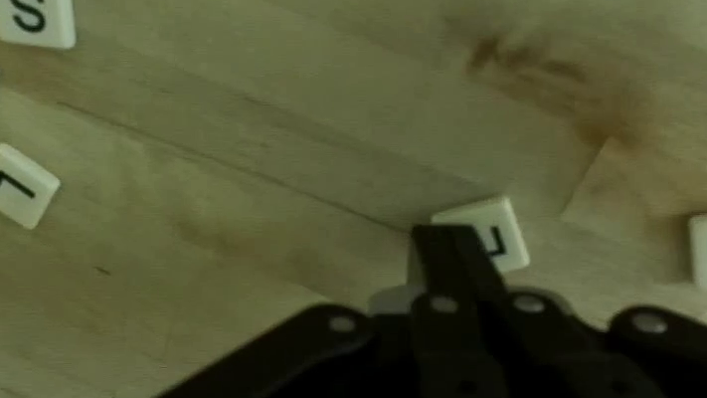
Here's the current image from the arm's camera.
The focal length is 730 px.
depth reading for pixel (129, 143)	0.184 m
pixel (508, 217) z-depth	0.176 m
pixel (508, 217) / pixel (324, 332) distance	0.075 m
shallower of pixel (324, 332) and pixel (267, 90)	pixel (324, 332)
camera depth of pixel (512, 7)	0.153 m
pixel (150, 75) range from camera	0.174 m
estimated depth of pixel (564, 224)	0.175 m
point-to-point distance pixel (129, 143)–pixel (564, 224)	0.109 m
